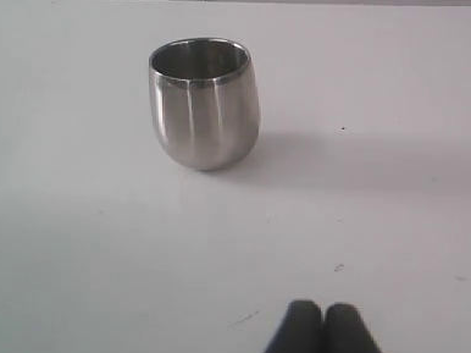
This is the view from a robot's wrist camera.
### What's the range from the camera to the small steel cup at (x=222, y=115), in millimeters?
403 mm.

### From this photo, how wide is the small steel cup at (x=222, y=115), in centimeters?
7.1 cm.

